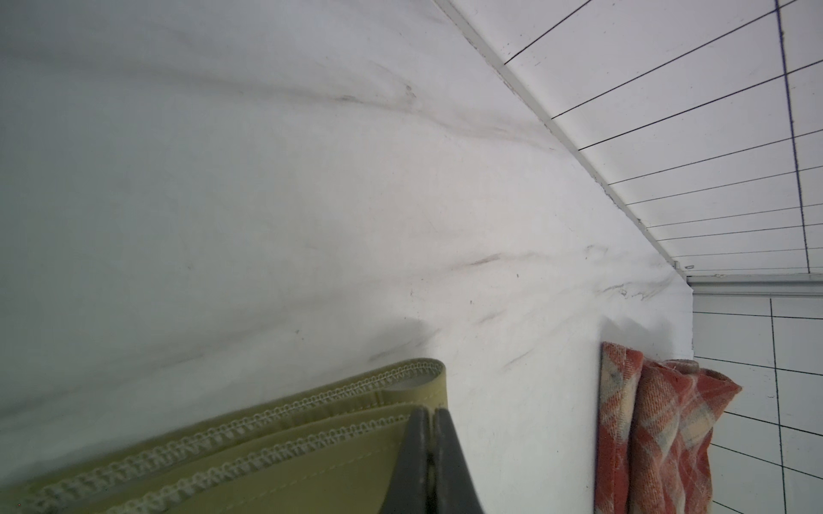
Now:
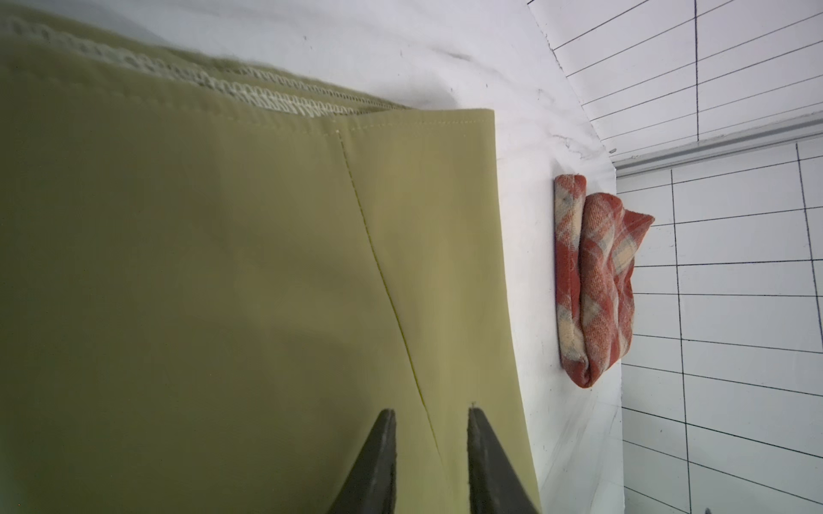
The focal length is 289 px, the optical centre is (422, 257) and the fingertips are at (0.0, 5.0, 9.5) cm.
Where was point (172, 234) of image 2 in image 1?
out of view
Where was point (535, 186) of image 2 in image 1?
[575, 363]
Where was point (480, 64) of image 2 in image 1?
[512, 255]
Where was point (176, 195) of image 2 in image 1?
out of view
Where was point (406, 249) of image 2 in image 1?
out of view
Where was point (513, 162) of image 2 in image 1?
[545, 347]
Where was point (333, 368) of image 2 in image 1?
out of view
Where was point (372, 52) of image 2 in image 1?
[373, 311]
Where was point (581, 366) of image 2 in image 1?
out of view
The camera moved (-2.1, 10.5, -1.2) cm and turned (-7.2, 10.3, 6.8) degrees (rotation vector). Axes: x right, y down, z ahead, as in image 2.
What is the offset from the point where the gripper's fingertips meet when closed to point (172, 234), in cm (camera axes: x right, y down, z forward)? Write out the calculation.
Match in image 1: out of view, so can't triangulate
Depth ≈ 7.5 cm
Right of the camera = (x − centre x) × depth ÷ focal length = (172 − 422) × 7.5 ÷ 289 = -6.5 cm
Down from the camera = (y − centre y) × depth ÷ focal length = (234 − 257) × 7.5 ÷ 289 = -0.6 cm
Offset = (right, down, depth) − fingertips = (-6.5, -0.6, 7.5) − (0.0, 5.0, 9.5) = (-6.5, -5.6, -2.0) cm
Is that point where the fingertips would close? no
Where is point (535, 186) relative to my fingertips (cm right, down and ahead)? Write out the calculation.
Match in image 1: (575, 363)
Lens distortion: small, but non-square pixels can throw off triangulation
Depth ≈ 29.0 cm
Right of the camera ≈ 11.3 cm
Down from the camera ≈ -6.7 cm
Offset = (right, down, depth) − fingertips = (11.3, -6.7, 29.0) − (0.0, 5.0, 9.5) = (11.3, -11.7, 19.5) cm
Is that point where the fingertips would close? no
